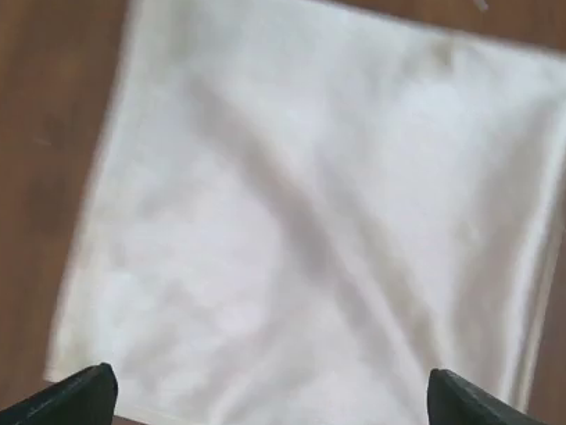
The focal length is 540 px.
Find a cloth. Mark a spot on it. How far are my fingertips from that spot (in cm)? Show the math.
Where the fingertips would meet: at (269, 381), depth: about 14.8 cm
Cloth: at (319, 218), depth: about 30.3 cm
Forward = object depth - fingertip depth = 30.3 - 14.8 = 15.5 cm
Right of the fingertips: about 2.0 cm
Down from the fingertips: about -6.5 cm
Total distance = sqrt(forward^2 + right^2 + down^2) = sqrt(15.5^2 + 2.0^2 + (-6.5)^2) = 16.9 cm
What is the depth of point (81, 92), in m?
0.317
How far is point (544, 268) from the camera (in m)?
0.296
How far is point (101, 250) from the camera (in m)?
0.310
